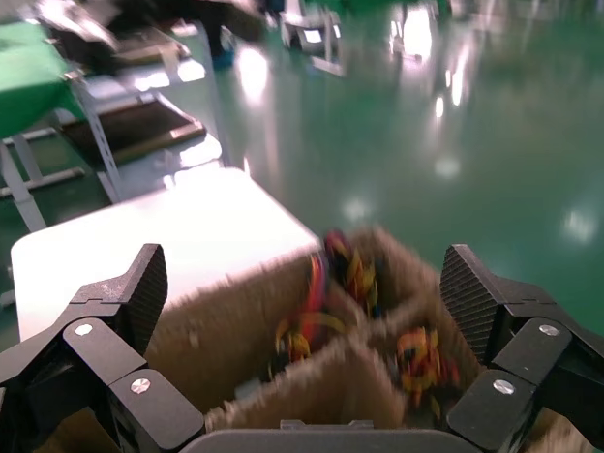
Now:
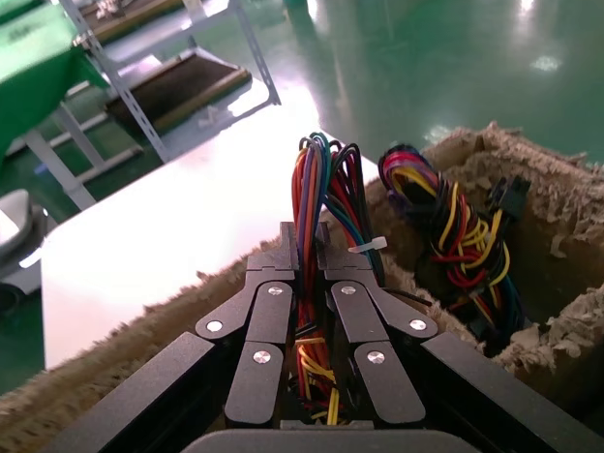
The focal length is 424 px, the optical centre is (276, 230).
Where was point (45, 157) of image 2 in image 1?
[2, 165]
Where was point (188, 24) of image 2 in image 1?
[164, 78]
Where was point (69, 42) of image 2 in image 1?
[57, 73]
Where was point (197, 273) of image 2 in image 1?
hidden
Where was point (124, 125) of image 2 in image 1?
[78, 148]
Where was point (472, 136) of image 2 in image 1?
[369, 233]
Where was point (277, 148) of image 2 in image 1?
[233, 204]
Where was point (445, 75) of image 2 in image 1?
[365, 162]
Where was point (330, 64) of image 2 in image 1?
[272, 131]
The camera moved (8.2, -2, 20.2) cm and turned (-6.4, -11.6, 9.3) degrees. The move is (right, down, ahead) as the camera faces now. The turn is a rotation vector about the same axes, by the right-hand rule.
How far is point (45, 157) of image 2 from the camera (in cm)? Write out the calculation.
Same point in image 1: (2, 165)
Lens distortion: small
With the camera's turn undone = (2, 165) rotated by (6.4, 11.6, -9.3) degrees = (98, 160)
Shift in x = 98 - 45 = 53 px
Pixels from centre = 98 - 276 = -178 px
Depth = (focal length * move right - pixels from centre * move ahead) / shift = (424 * 8.2 - (-178) * 20.2) / 53 = (3476.8 - (-3595.6)) / 53 = 7072.4 / 53 = 133.4 cm
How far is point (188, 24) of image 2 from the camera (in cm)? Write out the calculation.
Same point in image 1: (164, 78)
Lens distortion: small
With the camera's turn undone = (164, 78) rotated by (6.4, 11.6, -9.3) degrees = (222, 43)
Shift in x = 222 - 188 = 34 px
Pixels from centre = 222 - 276 = -54 px
Depth = (focal length * move right - pixels from centre * move ahead) / shift = (424 * 8.2 - (-54) * 20.2) / 34 = (3476.8 - (-1090.8)) / 34 = 4567.6 / 34 = 134.3 cm
